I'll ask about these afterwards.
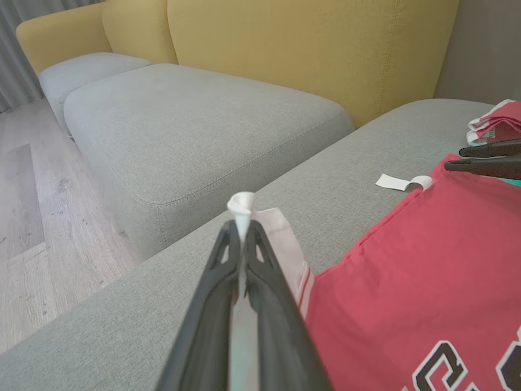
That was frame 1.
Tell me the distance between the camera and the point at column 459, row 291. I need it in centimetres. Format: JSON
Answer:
{"result_cm": 20.9}
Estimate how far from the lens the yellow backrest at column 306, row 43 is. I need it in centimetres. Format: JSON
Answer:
{"result_cm": 72.2}
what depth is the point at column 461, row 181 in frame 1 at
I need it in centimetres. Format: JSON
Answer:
{"result_cm": 31.4}
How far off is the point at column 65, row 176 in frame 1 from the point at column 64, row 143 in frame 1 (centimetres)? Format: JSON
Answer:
{"result_cm": 47.7}
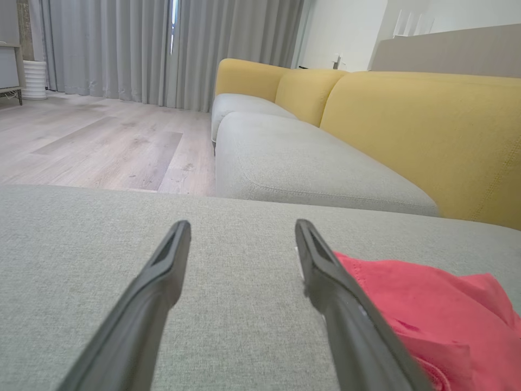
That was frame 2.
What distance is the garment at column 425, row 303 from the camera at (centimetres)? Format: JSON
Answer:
{"result_cm": 20.8}
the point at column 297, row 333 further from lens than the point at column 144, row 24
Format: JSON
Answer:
{"result": false}
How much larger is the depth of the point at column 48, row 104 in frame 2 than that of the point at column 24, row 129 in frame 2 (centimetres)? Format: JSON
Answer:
{"result_cm": 75.6}
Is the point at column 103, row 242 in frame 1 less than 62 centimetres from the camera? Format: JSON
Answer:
{"result": false}
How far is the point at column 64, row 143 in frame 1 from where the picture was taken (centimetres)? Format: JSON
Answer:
{"result_cm": 155.4}
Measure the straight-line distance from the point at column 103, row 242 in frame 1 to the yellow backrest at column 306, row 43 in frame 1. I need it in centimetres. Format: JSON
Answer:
{"result_cm": 87.0}
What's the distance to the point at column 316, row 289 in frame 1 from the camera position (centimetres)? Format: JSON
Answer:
{"result_cm": 22.0}
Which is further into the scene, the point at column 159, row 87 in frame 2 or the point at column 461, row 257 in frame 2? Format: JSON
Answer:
{"result": "point at column 159, row 87 in frame 2"}
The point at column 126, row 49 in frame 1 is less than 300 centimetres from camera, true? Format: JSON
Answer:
{"result": true}
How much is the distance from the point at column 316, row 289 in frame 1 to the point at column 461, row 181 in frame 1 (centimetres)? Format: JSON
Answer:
{"result_cm": 22.6}
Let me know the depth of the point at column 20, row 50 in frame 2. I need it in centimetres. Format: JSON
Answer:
{"result_cm": 206.3}
